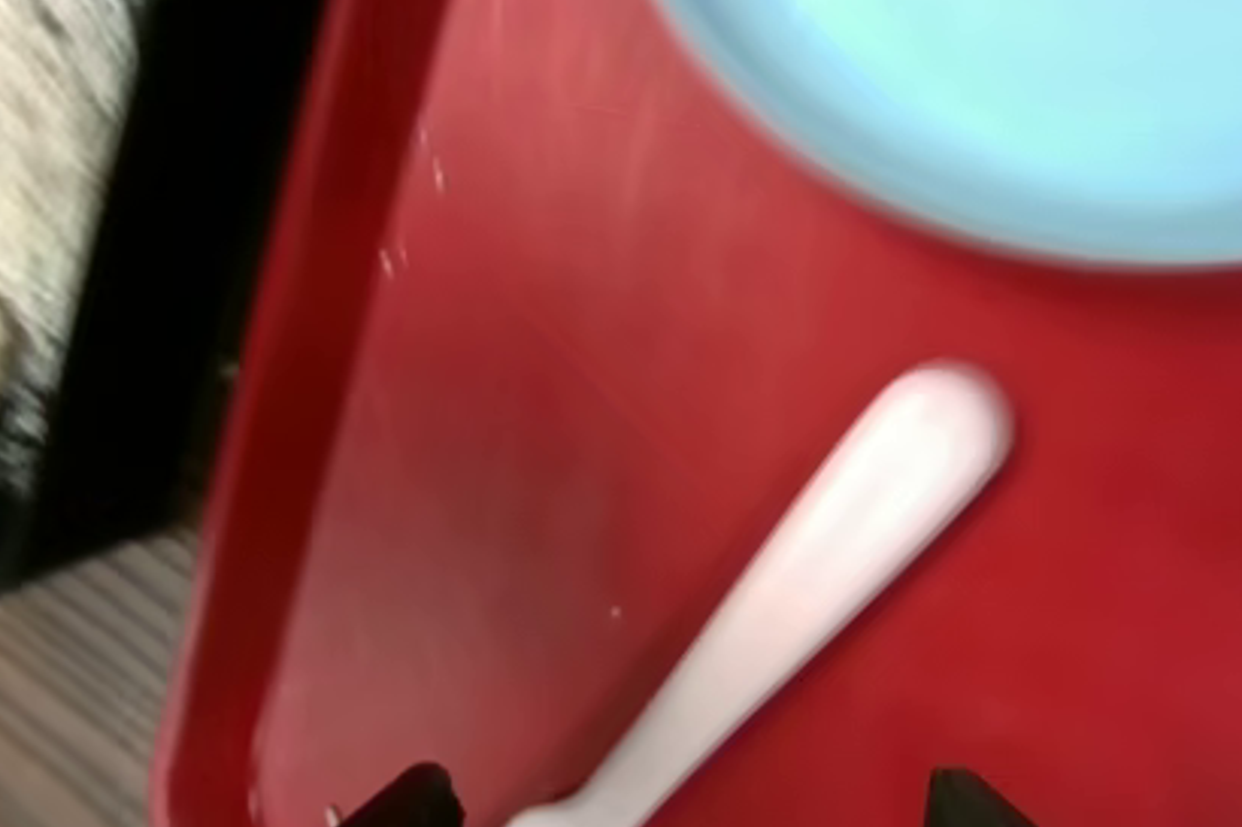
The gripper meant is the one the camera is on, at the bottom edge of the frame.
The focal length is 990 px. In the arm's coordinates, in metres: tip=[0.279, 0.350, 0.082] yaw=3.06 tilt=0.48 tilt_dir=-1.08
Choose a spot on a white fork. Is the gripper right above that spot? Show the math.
White fork: at (761, 622)
Going straight down, the gripper lands at: (813, 639)
Gap right in the image ≈ -0.009 m
Gap up in the image ≈ 0.002 m
Image right, in the arm's axes = (cos(yaw), sin(yaw)) = (cos(3.06), sin(3.06)) = (-0.997, 0.082)
Image up, in the arm's axes = (-sin(yaw), cos(yaw)) = (-0.082, -0.997)
Move = gap right × image right + gap up × image up = -0.009 × (-0.997, 0.082) + 0.002 × (-0.082, -0.997) = (0.009, -0.003) m
New position = tip + move = (0.279, 0.350) + (0.009, -0.003) = (0.288, 0.347) m
Length of the move = √(0.009² + (-0.003)²) = 0.009 m
Lined up (within 0.02 m)? 0.009 < 0.02, so yes
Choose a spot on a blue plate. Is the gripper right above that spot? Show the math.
Blue plate: at (1155, 62)
Going straight down, the gripper lands at: (813, 639)
Gap right in the image ≈ 0.053 m
Gap up in the image ≈ 0.096 m
Image right, in the arm's axes = (cos(yaw), sin(yaw)) = (cos(3.06), sin(3.06)) = (-0.997, 0.082)
Image up, in the arm's axes = (-sin(yaw), cos(yaw)) = (-0.082, -0.997)
Move = gap right × image right + gap up × image up = 0.053 × (-0.997, 0.082) + 0.096 × (-0.082, -0.997) = (-0.061, -0.091) m
New position = tip + move = (0.279, 0.350) + (-0.061, -0.091) = (0.218, 0.259) m
Length of the move = √((-0.061)² + (-0.091)²) = 0.110 m
Lined up (within 0.02 m)? 0.110 ≥ 0.02, so no
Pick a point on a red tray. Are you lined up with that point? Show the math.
Red tray: at (1185, 577)
Going straight down, the gripper lands at: (813, 639)
Gap right in the image ≈ 0.060 m
Gap up in the image ≈ 0.012 m
Image right, in the arm's axes = (cos(yaw), sin(yaw)) = (cos(3.06), sin(3.06)) = (-0.997, 0.082)
Image up, in the arm's axes = (-sin(yaw), cos(yaw)) = (-0.082, -0.997)
Move = gap right × image right + gap up × image up = 0.060 × (-0.997, 0.082) + 0.012 × (-0.082, -0.997) = (-0.061, -0.007) m
New position = tip + move = (0.279, 0.350) + (-0.061, -0.007) = (0.218, 0.343) m
Length of the move = √((-0.061)² + (-0.007)²) = 0.061 m
Lined up (within 0.02 m)? 0.061 ≥ 0.02, so no
